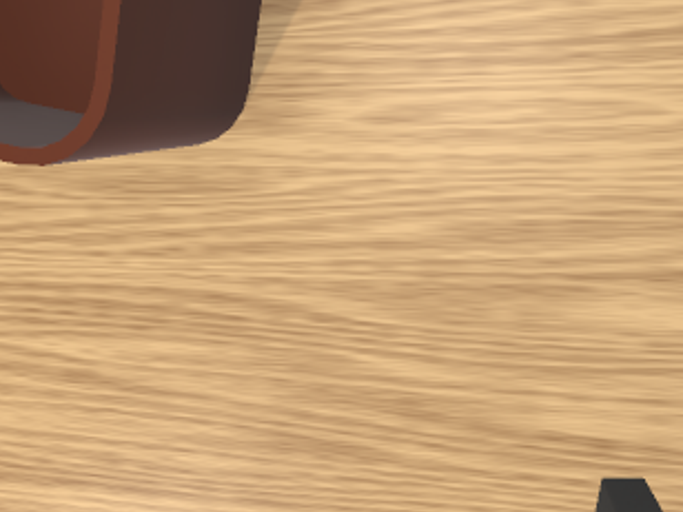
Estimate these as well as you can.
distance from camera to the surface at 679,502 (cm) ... 19.7
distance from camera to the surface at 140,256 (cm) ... 22.3
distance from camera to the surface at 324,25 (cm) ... 19.6
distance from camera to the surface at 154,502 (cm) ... 23.8
